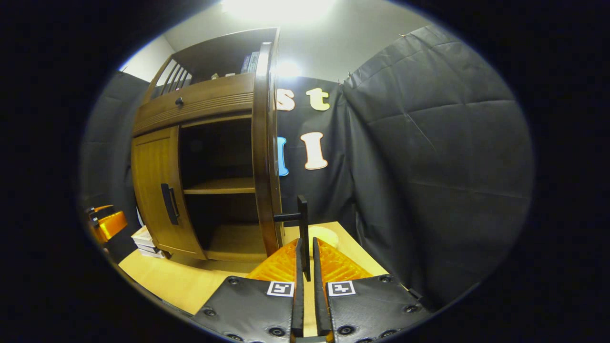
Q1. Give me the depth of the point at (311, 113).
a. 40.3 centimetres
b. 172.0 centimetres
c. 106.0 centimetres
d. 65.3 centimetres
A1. c. 106.0 centimetres

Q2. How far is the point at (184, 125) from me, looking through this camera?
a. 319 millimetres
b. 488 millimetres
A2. a. 319 millimetres

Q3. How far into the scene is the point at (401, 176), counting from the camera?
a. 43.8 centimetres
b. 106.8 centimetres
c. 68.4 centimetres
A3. c. 68.4 centimetres

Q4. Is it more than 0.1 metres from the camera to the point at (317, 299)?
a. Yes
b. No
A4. b. No

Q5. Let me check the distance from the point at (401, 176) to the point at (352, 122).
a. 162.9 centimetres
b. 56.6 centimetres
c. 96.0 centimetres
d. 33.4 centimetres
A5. b. 56.6 centimetres

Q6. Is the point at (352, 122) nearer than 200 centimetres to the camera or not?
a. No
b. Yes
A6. b. Yes

